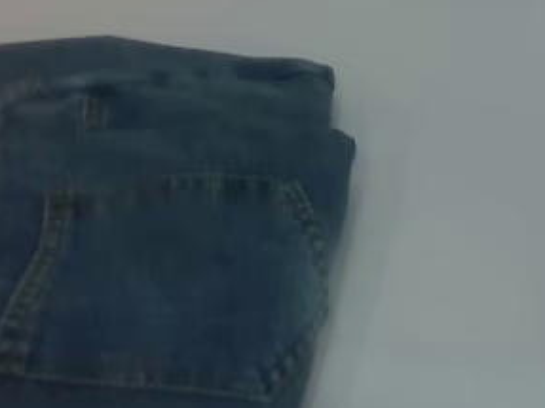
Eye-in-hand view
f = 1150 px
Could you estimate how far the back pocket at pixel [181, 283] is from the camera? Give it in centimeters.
From where the picture was taken, the back pocket at pixel [181, 283] is about 50.4 centimeters away.

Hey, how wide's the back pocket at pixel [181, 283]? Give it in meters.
The width across the back pocket at pixel [181, 283] works out to 0.129 meters.

